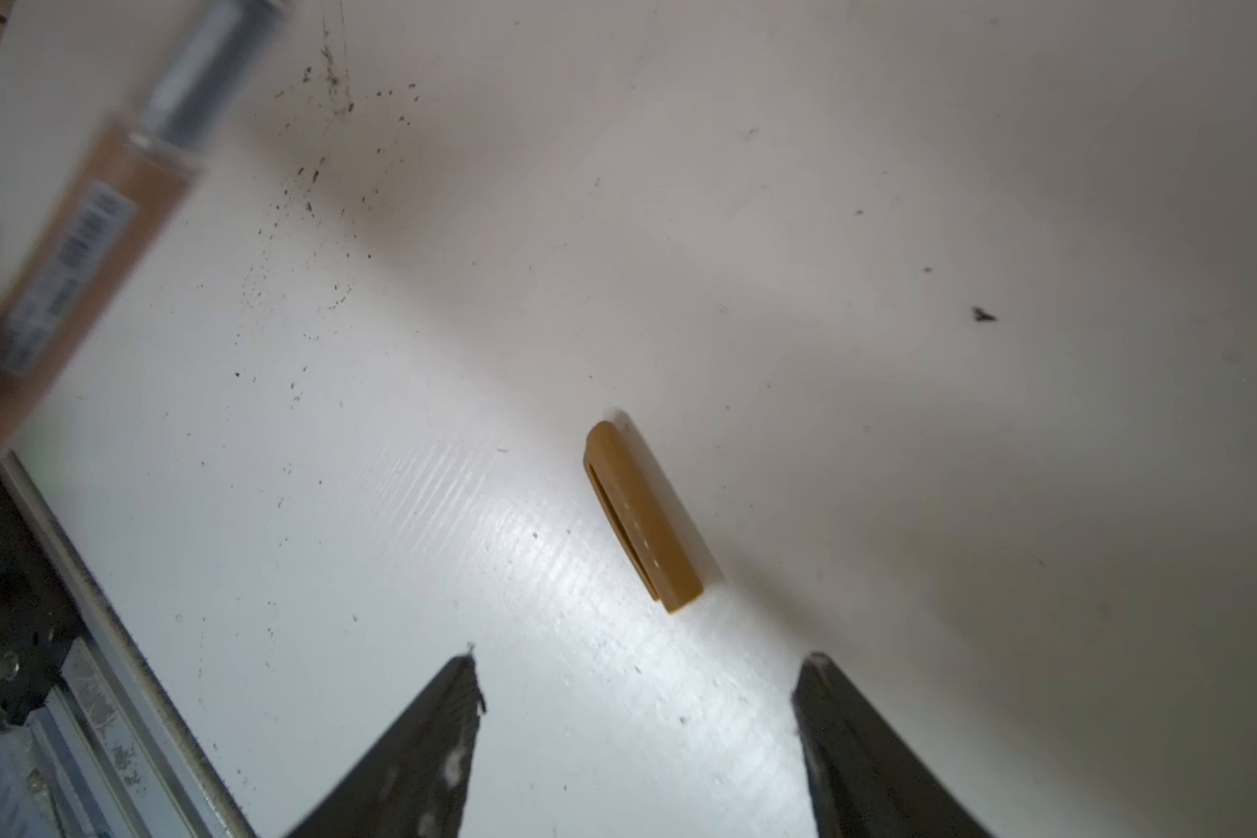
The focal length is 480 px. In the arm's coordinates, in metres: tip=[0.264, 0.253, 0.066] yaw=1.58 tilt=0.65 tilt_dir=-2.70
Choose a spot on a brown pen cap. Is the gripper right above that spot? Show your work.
Brown pen cap: at (636, 517)
Spot straight below the gripper: (691, 609)
Offset right in the picture ~ -0.015 m
Offset up in the picture ~ 0.026 m
Picture right, in the arm's axes = (cos(yaw), sin(yaw)) = (cos(1.58), sin(1.58)) = (-0.009, 1.000)
Picture up, in the arm's axes = (-sin(yaw), cos(yaw)) = (-1.000, -0.009)
Move = offset right * picture right + offset up * picture up = -0.015 * (-0.009, 1.000) + 0.026 * (-1.000, -0.009) = (-0.026, -0.015) m
Goal = tip + move = (0.264, 0.253) + (-0.026, -0.015) = (0.238, 0.238) m
Length of the move = sqrt((-0.026)**2 + (-0.015)**2) = 0.030 m
Lined up (within 0.02 m)? 0.030 >= 0.02, so no
